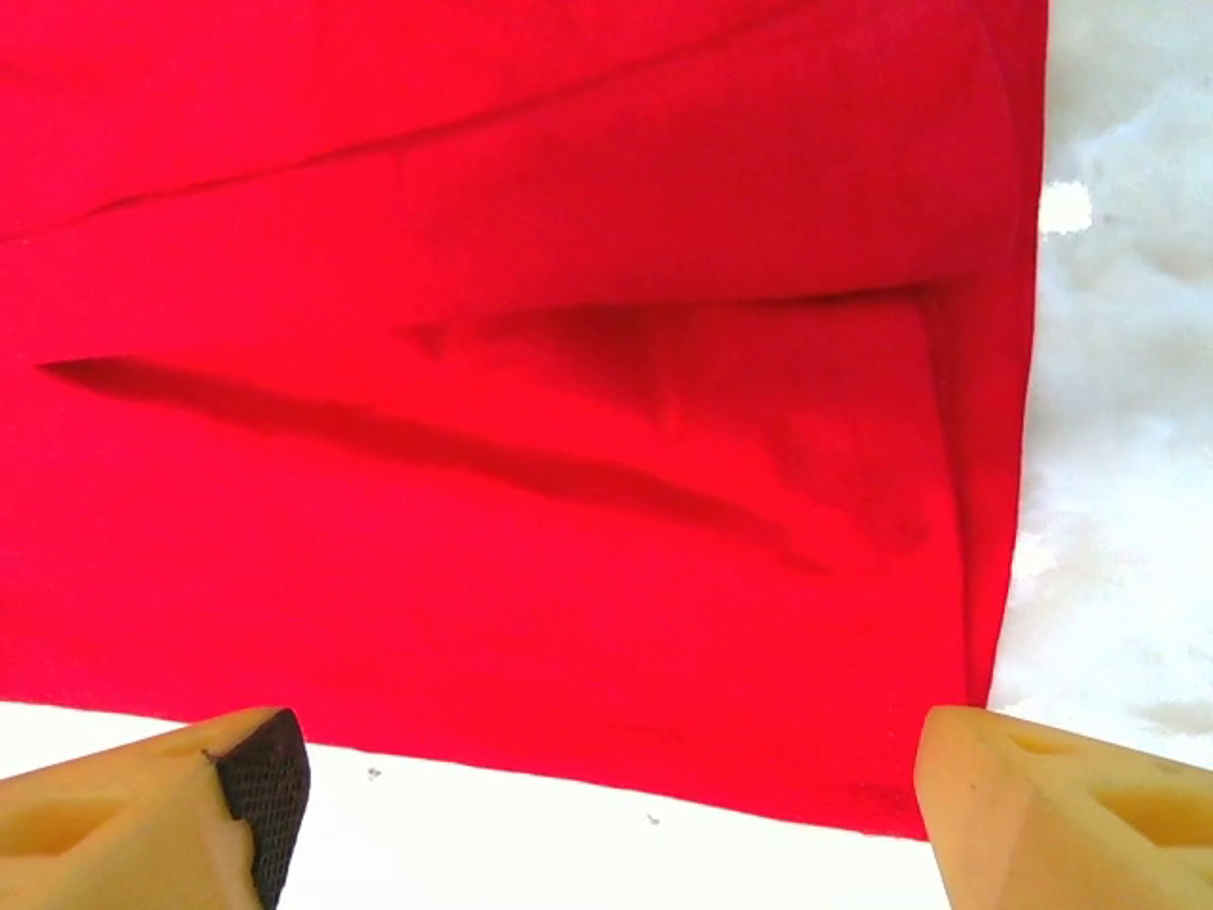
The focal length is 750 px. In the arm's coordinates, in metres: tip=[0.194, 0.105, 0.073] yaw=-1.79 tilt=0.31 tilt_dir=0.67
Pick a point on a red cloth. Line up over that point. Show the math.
Red cloth: pixel (569, 531)
Going straight down, the gripper lands at: (680, 563)
Gap right in the image ~ -0.024 m
Gap up in the image ~ 0.005 m
Image right, in the arm's axes = (cos(yaw), sin(yaw)) = (cos(-1.79), sin(-1.79)) = (-0.217, -0.976)
Image up, in the arm's axes = (-sin(yaw), cos(yaw)) = (0.976, -0.217)
Move = gap right * image right + gap up * image up = -0.024 * (-0.217, -0.976) + 0.005 * (0.976, -0.217) = (0.010, 0.022) m
Goal = tip + move = (0.194, 0.105) + (0.010, 0.022) = (0.204, 0.127) m
Length of the move = sqrt(0.010**2 + 0.022**2) = 0.024 m
Already lined up (within 0.02 m)? 0.024 >= 0.02, so no
